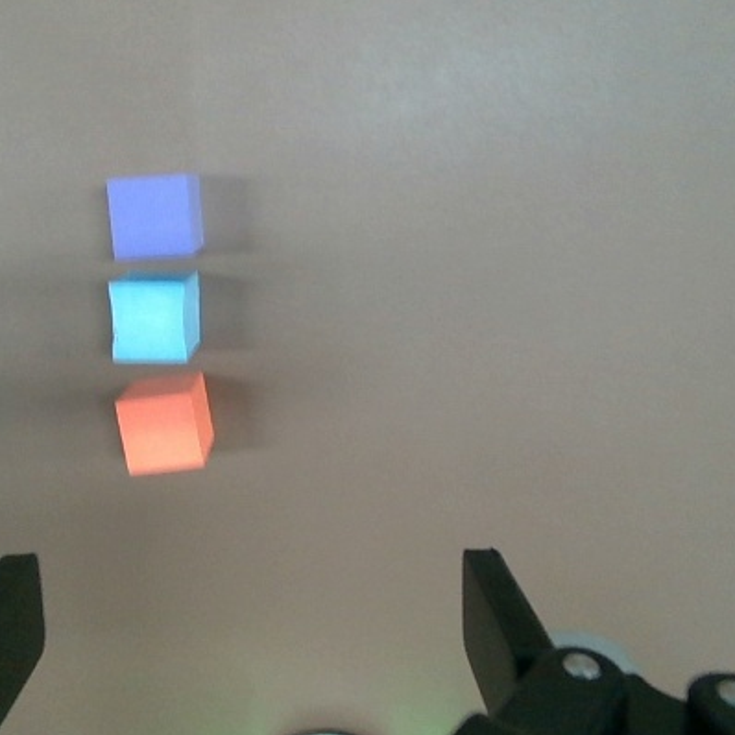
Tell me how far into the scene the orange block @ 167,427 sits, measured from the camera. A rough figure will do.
22 inches
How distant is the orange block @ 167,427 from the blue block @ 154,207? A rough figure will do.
7 inches
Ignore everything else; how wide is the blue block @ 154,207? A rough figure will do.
3 inches
